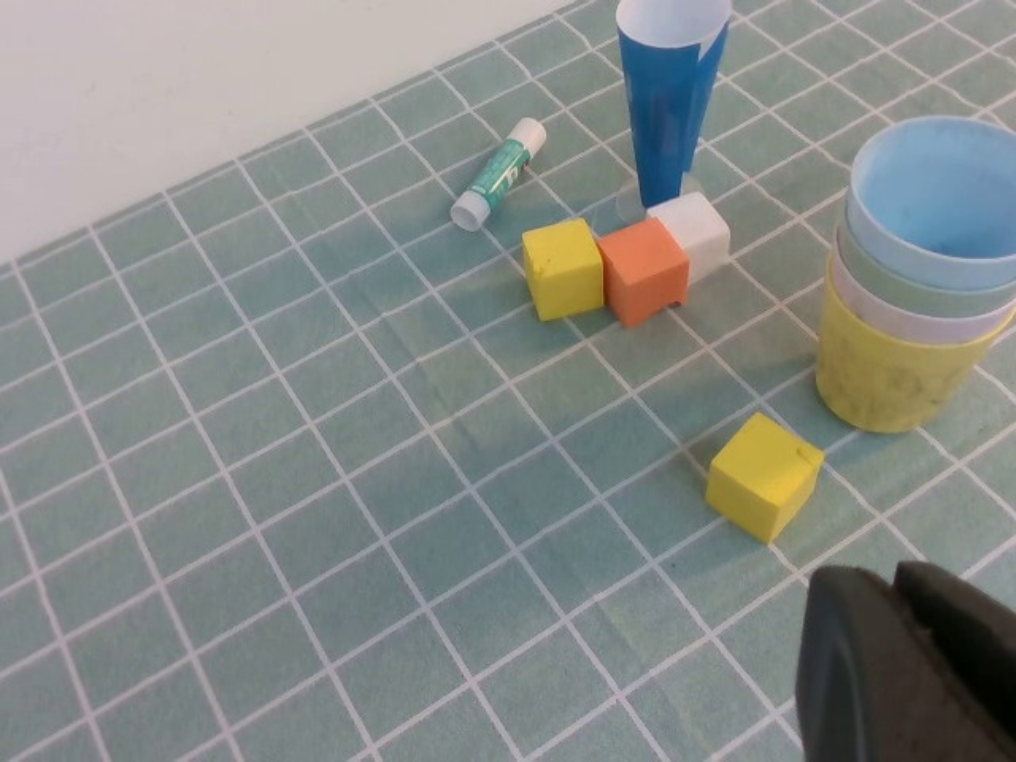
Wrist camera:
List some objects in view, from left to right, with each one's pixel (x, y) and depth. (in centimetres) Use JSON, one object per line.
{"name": "green and white tube", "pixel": [527, 137], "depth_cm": 57.9}
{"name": "yellow cube", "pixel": [562, 261], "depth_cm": 49.4}
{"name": "orange cube", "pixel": [646, 272], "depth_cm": 48.4}
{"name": "blue cup", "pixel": [670, 50], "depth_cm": 44.5}
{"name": "white cube", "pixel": [691, 219], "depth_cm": 51.1}
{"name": "yellow cube", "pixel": [765, 473], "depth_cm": 41.5}
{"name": "yellow cup", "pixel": [872, 380], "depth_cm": 41.7}
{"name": "light blue cup", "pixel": [932, 200], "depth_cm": 40.5}

